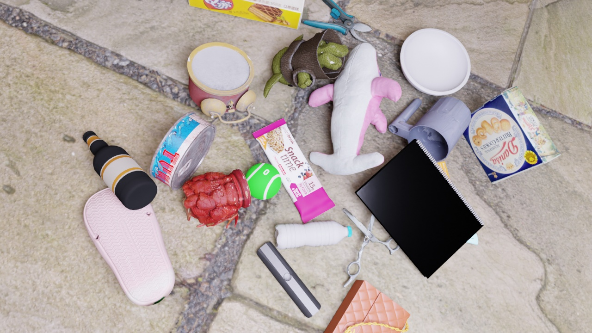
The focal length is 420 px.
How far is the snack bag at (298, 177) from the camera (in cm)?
79.4
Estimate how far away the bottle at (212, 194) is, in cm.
72.8
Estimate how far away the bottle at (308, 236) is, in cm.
75.4
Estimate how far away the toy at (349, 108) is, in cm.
80.5
